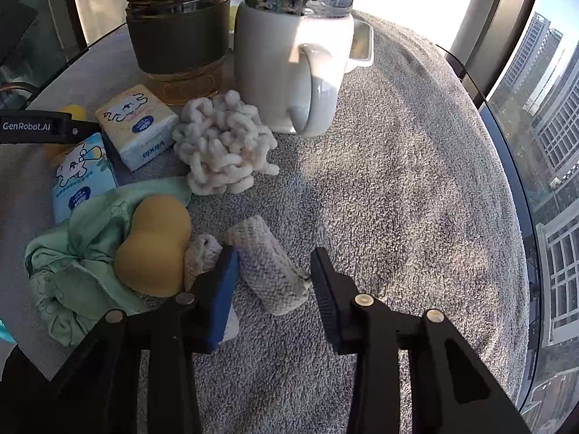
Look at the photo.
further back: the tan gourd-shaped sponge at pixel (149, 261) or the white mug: The white mug.
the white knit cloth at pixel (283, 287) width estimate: 1.1 in.
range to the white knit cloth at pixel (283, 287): 4.6 in.
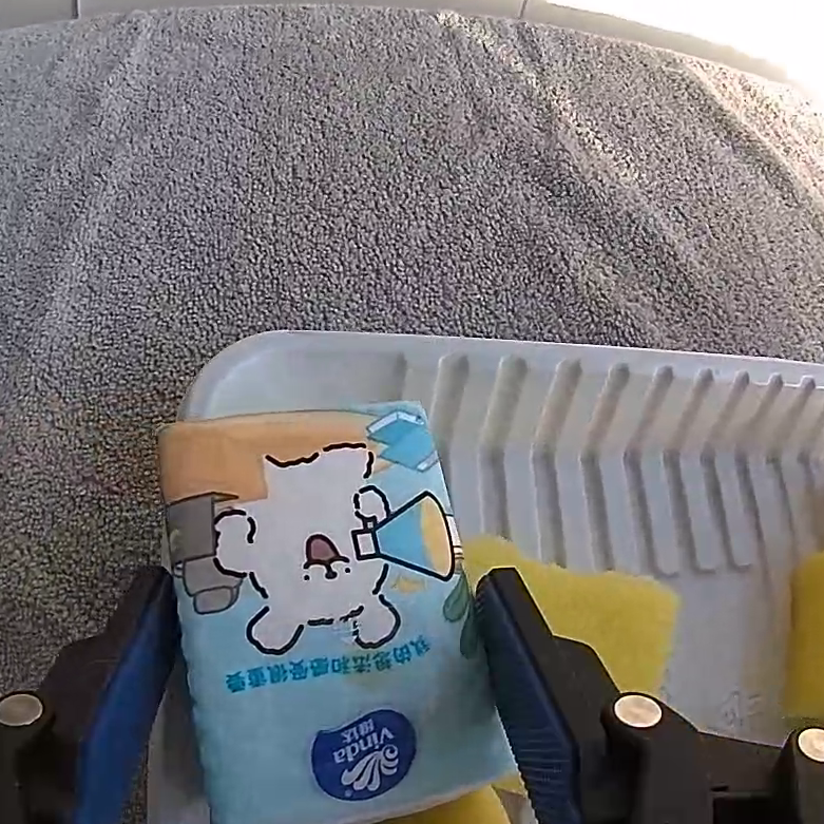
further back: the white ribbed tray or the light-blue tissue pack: The white ribbed tray.
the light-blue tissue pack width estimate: 1.9 in.
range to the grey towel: 7.8 in.
